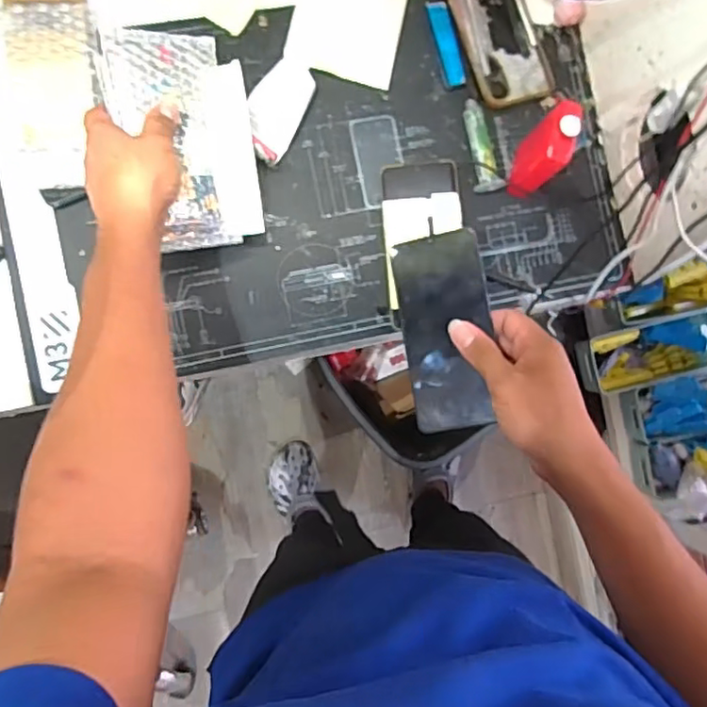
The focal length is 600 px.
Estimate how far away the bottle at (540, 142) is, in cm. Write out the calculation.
Endpoints: (583, 111), (507, 192)
Physical size ~ 10.2 cm
Size in pixels = sqrt((583 - 507)**2 + (192 - 111)**2) = 111 px
Depth = focal length * physical size / size in pixels = 600 * 10.2 / 111 = 55.1 cm
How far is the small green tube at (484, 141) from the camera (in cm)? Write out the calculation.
Endpoints: (474, 99), (488, 193)
Physical size ~ 9.4 cm
Size in pixels = sqrt((488 - 474)**2 + (193 - 99)**2) = 95 px
Depth = focal length * physical size / size in pixels = 600 * 9.4 / 95 = 59.4 cm
